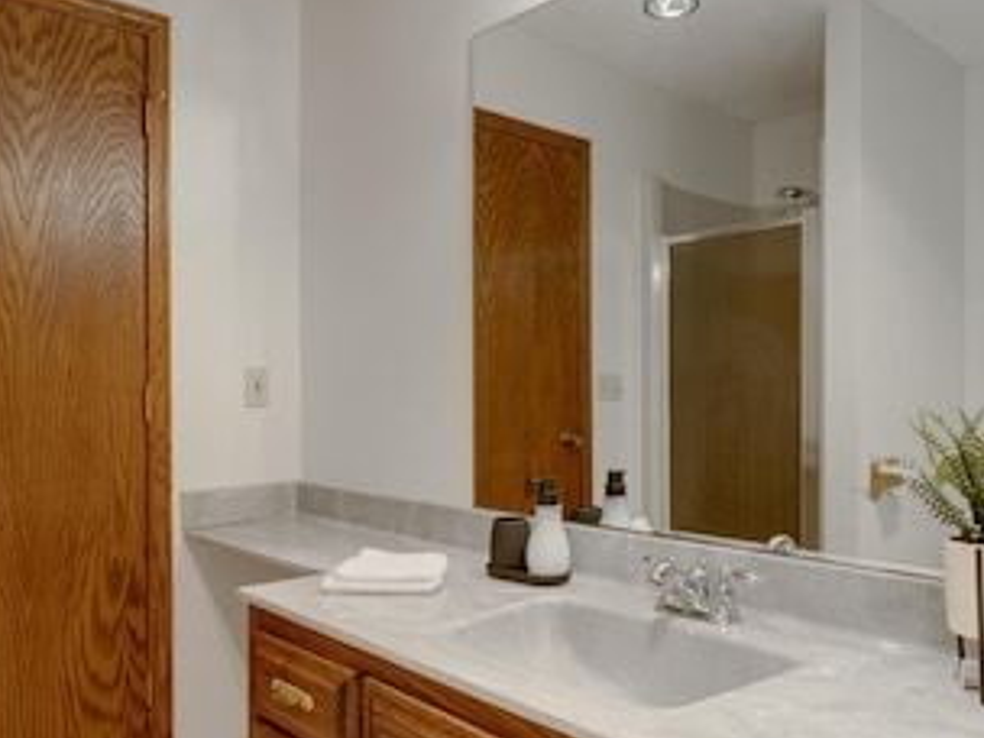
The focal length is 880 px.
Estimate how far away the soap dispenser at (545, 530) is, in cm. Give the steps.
Endpoints: (548, 477), (548, 582)
True size: about 20.8 cm
Apparent size = 582 - 477 = 105 px
Distance = focal length * true size / apparent size = 880 * 20.8 / 105 = 174.3 cm
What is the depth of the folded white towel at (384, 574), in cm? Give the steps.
Endpoints: (327, 572), (446, 575)
True size: about 22.7 cm
Apparent size = sqrt((446 - 327)^2 + (575 - 572)^2) = 119 px
Distance = focal length * true size / apparent size = 880 * 22.7 / 119 = 167.9 cm
